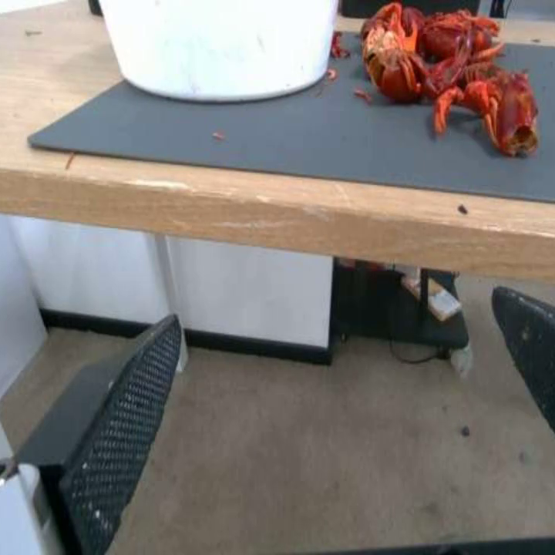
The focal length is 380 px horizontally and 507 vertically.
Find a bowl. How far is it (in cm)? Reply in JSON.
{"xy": [219, 45], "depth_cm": 25.9}
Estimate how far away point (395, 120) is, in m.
0.269
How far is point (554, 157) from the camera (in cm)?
23.5
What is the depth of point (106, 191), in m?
0.199
